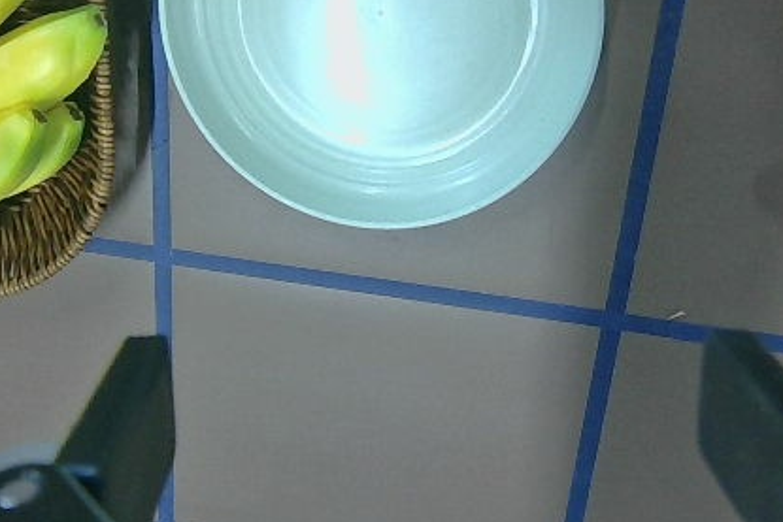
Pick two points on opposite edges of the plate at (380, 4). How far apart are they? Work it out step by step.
True size ≈ 19.6 cm
Opposite edges: (161, 5), (606, 5)
Size in pixels = 606 − 161 = 445 px
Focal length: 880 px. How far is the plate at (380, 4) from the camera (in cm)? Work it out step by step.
Distance = focal length × true size ÷ size in pixels = 880 × 19.6 ÷ 445 = 38.8 cm
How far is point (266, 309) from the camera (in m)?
0.474
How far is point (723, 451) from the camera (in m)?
0.135
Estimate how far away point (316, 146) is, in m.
0.423
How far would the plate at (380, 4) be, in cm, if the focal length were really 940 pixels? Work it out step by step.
Distance = focal length × true size ÷ size in pixels = 940 × 19.6 ÷ 445 = 41.4 cm
